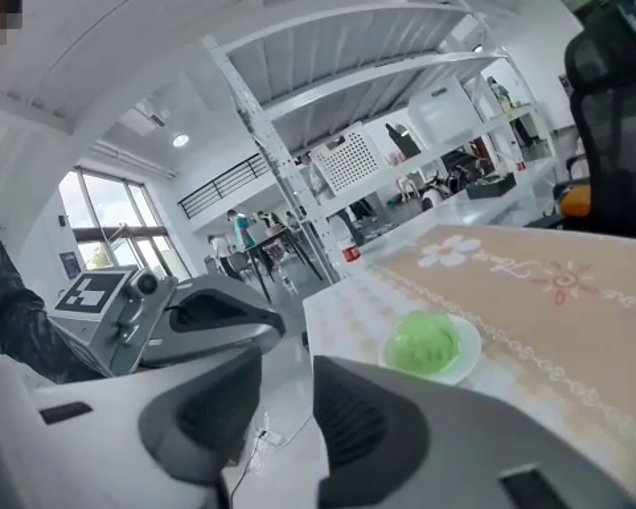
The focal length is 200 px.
Operator: Tell me which of the surface at column 259, row 298 and the vegetable at column 423, row 344 sits nearer to the lens.
Robot: The surface at column 259, row 298.
Operator: Out of the surface at column 254, row 156 and the surface at column 159, row 95, which is closer in?
Robot: The surface at column 159, row 95.
Operator: Depth of the surface at column 366, row 110 from the viewer? [meters]
Robot: Approx. 1.15 m.
Operator: The surface at column 191, row 341: less than 0.07 m from camera?
Robot: No.
Operator: At what distance from the camera does the surface at column 208, row 189 appear? [meters]
Robot: Approx. 5.69 m.
